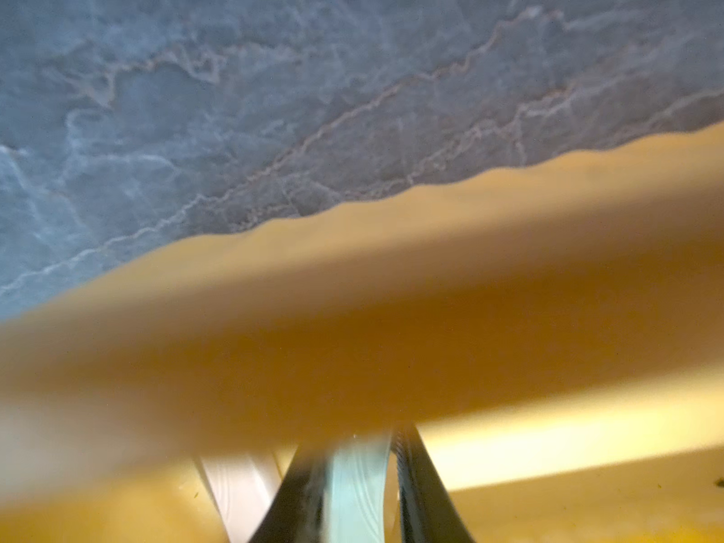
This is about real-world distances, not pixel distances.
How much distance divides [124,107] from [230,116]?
0.021 meters

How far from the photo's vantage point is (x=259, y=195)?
69 mm

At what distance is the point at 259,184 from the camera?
6.9cm

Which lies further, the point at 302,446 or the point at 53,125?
the point at 302,446

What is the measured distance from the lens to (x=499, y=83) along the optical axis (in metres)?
0.063

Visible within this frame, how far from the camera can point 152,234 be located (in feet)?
0.240

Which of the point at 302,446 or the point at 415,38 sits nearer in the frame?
the point at 415,38

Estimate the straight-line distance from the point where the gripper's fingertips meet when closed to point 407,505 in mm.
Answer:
34

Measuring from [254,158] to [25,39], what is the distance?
46mm

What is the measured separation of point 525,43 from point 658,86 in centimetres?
3.0

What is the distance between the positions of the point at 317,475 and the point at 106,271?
0.072 metres

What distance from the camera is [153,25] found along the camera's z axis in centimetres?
5.7

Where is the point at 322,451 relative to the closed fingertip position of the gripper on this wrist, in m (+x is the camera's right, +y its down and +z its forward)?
(-0.010, -0.005, -0.015)

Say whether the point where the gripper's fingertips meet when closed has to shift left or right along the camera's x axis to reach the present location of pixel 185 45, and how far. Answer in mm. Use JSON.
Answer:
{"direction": "left", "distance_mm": 34}

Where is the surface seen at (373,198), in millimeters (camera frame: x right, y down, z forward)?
(3, -16, 71)

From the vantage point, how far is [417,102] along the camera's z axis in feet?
0.208

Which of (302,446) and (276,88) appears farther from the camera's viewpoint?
(302,446)

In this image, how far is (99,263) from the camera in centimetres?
7.5

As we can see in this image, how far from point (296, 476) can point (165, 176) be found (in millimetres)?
72

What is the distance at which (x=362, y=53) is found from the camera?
6.0cm

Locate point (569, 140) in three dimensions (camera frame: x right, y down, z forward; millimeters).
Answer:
(46, -27, 67)

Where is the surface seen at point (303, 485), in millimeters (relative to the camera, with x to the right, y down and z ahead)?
(-13, 46, 70)

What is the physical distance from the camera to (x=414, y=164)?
0.068 metres
